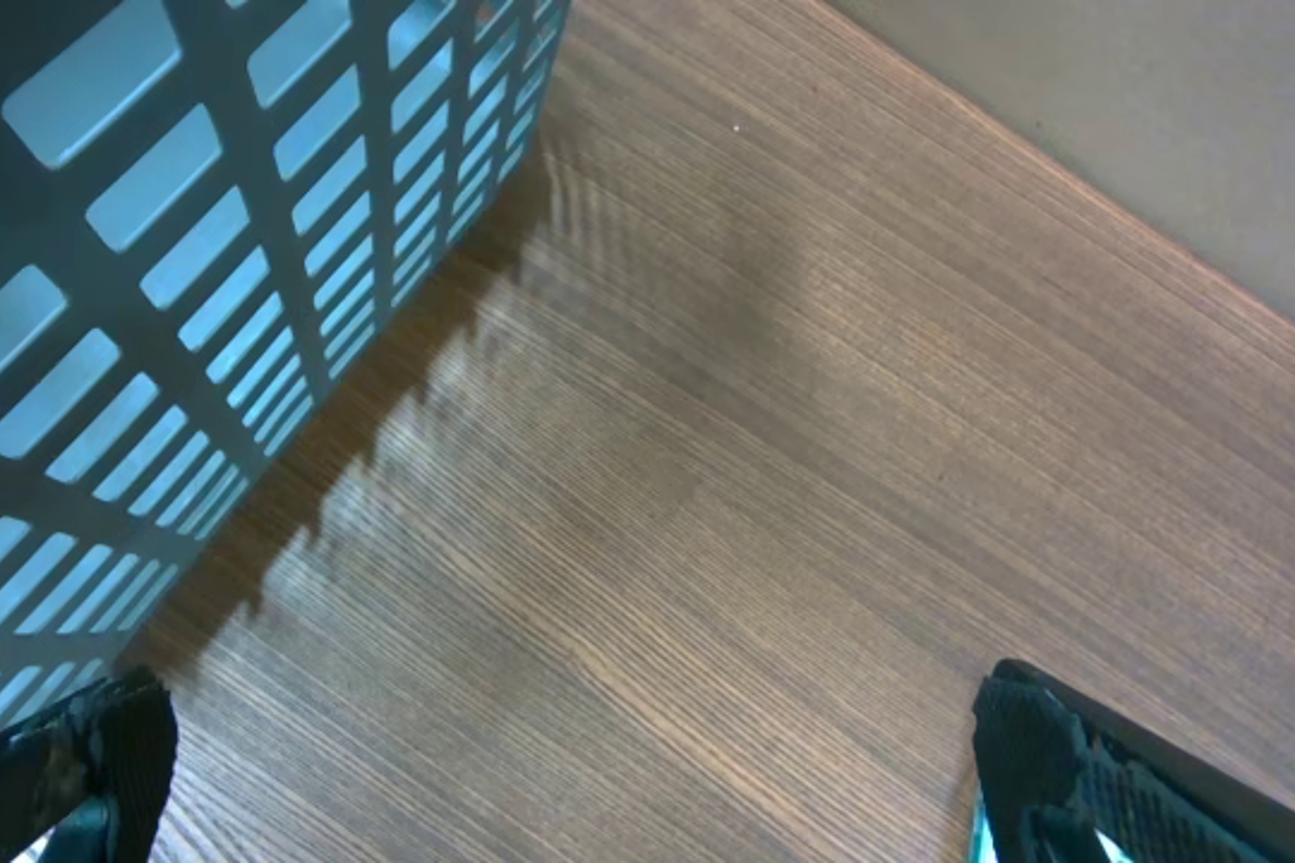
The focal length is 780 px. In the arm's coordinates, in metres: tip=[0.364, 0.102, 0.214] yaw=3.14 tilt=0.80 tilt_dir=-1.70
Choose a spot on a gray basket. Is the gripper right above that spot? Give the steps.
Gray basket: pixel (149, 190)
Going straight down, the gripper lands at: (504, 702)
Offset right in the image ~ -0.069 m
Offset up in the image ~ 0.078 m
Image right, in the arm's axes = (cos(yaw), sin(yaw)) = (cos(3.14), sin(3.14)) = (-1.000, 0.002)
Image up, in the arm's axes = (-sin(yaw), cos(yaw)) = (-0.002, -1.000)
Move = offset right * image right + offset up * image up = -0.069 * (-1.000, 0.002) + 0.078 * (-0.002, -1.000) = (0.069, -0.078) m
New position = tip + move = (0.364, 0.102) + (0.069, -0.078) = (0.433, 0.024) m
Length of the move = sqrt(0.069**2 + (-0.078)**2) = 0.104 m
Lined up (within 0.02 m)? 0.104 >= 0.02, so no
